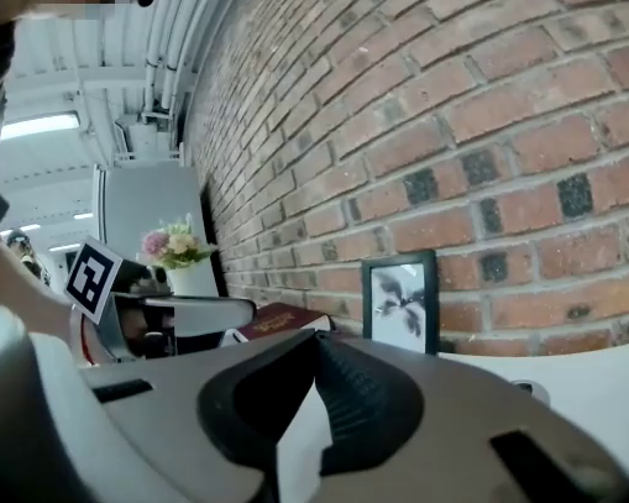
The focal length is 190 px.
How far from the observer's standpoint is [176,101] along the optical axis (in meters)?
1.17

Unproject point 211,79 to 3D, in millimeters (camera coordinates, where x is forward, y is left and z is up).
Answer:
(759, 627, 1030)

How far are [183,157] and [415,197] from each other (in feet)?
5.77

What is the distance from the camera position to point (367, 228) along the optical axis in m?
0.29

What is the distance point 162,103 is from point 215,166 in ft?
4.34

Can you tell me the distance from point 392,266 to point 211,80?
138.0cm

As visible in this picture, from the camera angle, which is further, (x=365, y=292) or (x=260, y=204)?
(x=260, y=204)

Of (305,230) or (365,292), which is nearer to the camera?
(365,292)

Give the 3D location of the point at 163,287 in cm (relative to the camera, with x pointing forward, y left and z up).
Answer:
(18.3, 17.7, -4.6)

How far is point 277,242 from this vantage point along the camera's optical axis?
0.50m

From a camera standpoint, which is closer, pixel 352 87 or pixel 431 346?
pixel 431 346

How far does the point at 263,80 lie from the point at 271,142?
216mm

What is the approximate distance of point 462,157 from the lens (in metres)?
0.17

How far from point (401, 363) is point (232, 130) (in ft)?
2.70

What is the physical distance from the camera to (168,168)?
78.1cm

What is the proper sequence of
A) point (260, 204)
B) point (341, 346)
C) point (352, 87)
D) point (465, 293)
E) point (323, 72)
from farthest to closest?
point (260, 204) > point (323, 72) > point (352, 87) > point (465, 293) > point (341, 346)

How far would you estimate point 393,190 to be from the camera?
9.68 inches

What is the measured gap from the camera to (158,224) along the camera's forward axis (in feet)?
2.41

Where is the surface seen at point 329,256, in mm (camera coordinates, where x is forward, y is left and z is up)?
(368, -30, -10)

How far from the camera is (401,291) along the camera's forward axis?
0.24 metres

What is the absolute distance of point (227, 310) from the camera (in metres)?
0.16

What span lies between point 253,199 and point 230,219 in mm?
265

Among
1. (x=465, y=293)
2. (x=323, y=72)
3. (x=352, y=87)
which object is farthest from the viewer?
(x=323, y=72)
